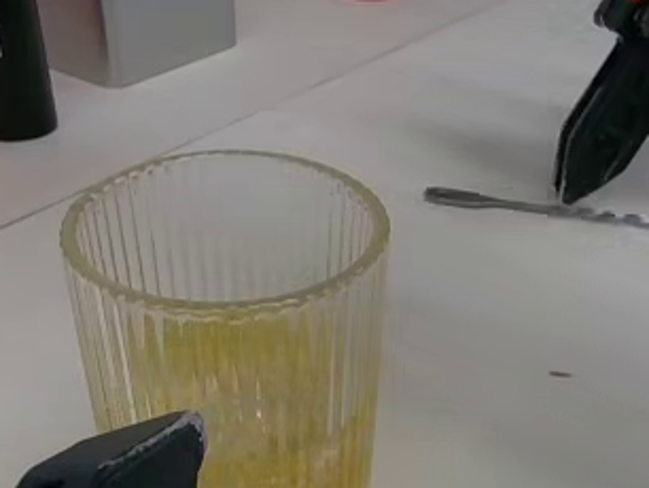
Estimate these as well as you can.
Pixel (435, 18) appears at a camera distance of 624 mm.
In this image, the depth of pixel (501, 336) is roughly 297 mm.
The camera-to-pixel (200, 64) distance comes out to 523 mm.
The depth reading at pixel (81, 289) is 163 mm.
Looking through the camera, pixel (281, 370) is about 164 mm away.
